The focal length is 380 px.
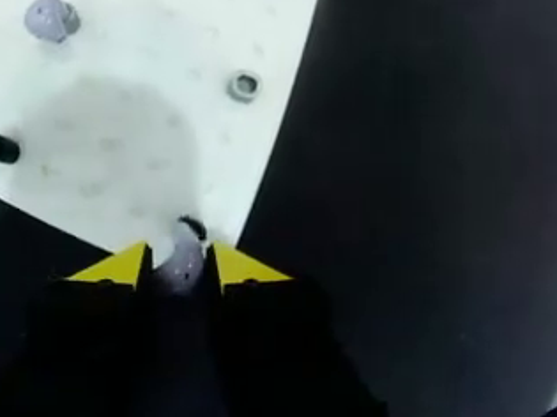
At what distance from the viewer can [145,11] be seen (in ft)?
0.431

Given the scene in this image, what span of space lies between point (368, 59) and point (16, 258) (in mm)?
183

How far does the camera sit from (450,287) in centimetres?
18.8

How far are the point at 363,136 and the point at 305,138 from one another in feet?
0.096

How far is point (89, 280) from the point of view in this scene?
3.56 inches

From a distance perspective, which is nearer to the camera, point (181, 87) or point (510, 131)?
point (181, 87)

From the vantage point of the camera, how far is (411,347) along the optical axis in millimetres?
183

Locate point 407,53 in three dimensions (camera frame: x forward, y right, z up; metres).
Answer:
(0.174, 0.070, 0.074)

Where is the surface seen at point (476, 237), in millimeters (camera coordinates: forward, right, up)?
(191, 112, -23)

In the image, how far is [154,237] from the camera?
0.138 m

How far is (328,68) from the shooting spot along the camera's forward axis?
16.1 cm

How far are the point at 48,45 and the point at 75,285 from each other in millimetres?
102

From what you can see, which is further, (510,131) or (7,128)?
(510,131)

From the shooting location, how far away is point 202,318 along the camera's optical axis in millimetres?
152

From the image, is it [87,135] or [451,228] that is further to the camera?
[451,228]

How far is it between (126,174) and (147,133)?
1.8cm

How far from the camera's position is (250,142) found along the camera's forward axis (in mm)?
148
